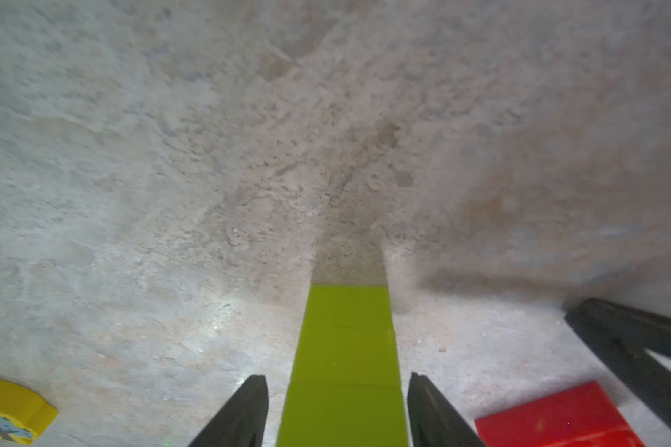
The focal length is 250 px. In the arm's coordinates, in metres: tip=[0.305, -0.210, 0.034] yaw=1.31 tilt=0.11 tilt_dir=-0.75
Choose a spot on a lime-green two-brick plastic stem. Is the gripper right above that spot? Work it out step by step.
Lime-green two-brick plastic stem: at (345, 409)
Spot straight below the gripper: (341, 333)
Error right in the picture ≈ 0.003 m
Error up in the picture ≈ 0.021 m, after correcting for the viewing angle (in raw pixels, the point is below the landing spot)
Picture right, in the arm's axes = (cos(yaw), sin(yaw)) = (cos(1.31), sin(1.31)) = (0.258, 0.966)
Picture up, in the arm's axes = (-sin(yaw), cos(yaw)) = (-0.966, 0.258)
Move = error right × picture right + error up × picture up = 0.003 × (0.258, 0.966) + 0.021 × (-0.966, 0.258) = (-0.020, 0.008) m
New position = tip + move = (0.305, -0.210) + (-0.020, 0.008) = (0.285, -0.202) m
Length of the move = √((-0.020)² + 0.008²) = 0.022 m
Lined up (within 0.02 m)? 0.022 ≥ 0.02, so no
